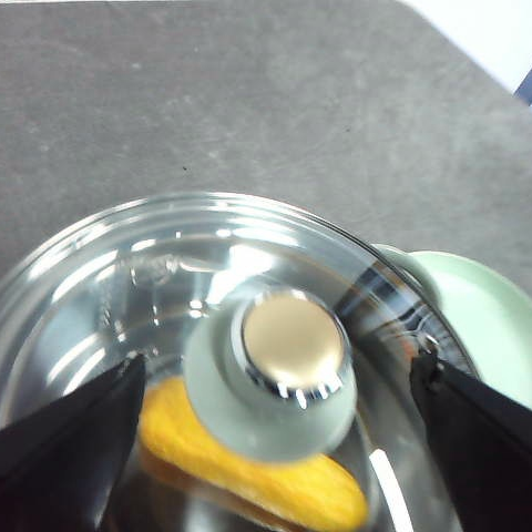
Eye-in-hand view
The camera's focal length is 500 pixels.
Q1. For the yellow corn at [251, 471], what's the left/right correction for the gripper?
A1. 15 millimetres left

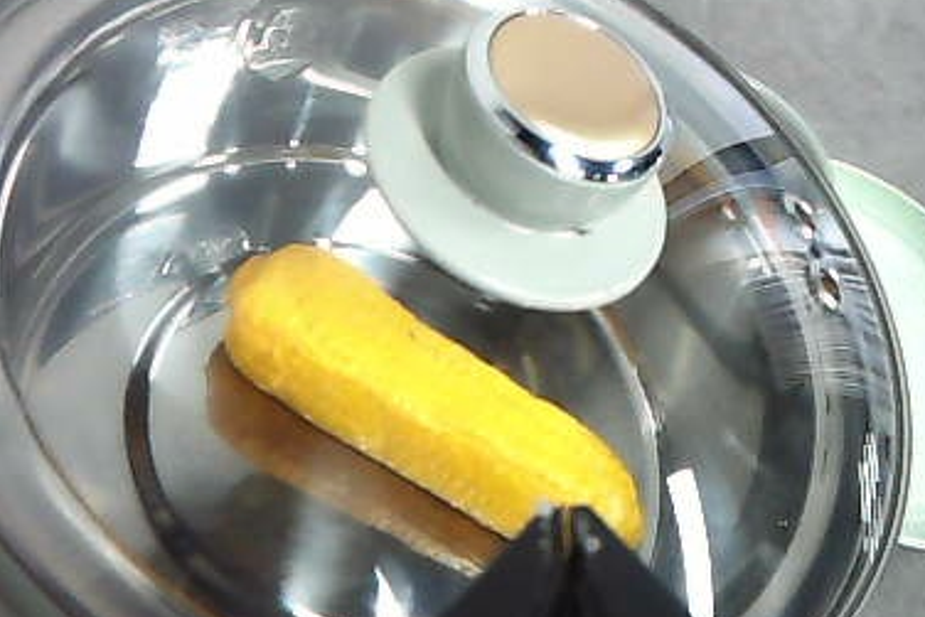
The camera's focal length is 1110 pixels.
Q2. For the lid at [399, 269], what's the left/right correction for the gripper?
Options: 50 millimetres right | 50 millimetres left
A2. 50 millimetres left

